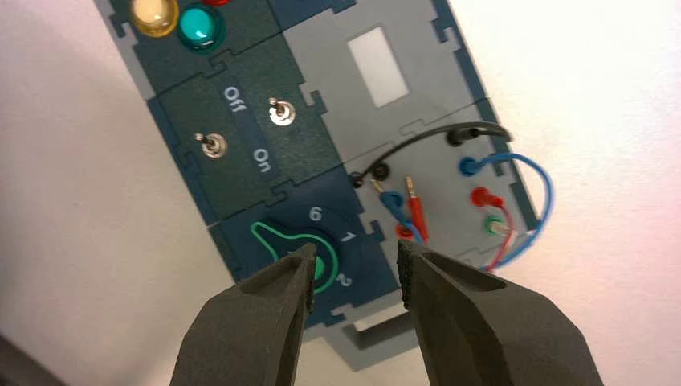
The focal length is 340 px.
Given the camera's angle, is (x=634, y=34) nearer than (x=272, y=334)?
No

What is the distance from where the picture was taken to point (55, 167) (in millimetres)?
337

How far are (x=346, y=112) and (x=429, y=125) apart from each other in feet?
0.188

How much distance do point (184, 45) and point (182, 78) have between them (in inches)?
0.86

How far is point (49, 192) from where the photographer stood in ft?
1.118

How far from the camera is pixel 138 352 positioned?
0.357 metres

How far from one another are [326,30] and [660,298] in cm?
39.3

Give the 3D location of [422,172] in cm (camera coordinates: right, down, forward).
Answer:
(6.1, -1.6, 23.7)

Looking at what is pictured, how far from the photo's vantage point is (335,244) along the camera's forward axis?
234mm

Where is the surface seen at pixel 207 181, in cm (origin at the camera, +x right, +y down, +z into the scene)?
(-9.1, -1.0, 24.4)

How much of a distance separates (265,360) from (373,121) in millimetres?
191

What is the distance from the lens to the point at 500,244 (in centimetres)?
24.0

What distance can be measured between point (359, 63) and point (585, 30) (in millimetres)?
225

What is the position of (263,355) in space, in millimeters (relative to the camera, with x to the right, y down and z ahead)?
(-15, 32, 68)

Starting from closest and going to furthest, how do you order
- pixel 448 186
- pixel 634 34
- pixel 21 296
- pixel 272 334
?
pixel 272 334 < pixel 448 186 < pixel 634 34 < pixel 21 296

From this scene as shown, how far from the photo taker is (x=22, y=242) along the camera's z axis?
349mm

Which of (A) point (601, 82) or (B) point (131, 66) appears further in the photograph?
(A) point (601, 82)

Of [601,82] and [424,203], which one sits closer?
[424,203]

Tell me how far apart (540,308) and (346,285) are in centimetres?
18.0

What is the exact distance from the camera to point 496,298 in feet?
0.270

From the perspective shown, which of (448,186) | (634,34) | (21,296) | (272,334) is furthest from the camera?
(21,296)

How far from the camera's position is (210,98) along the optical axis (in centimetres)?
23.7

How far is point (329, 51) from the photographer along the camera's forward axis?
0.231 metres
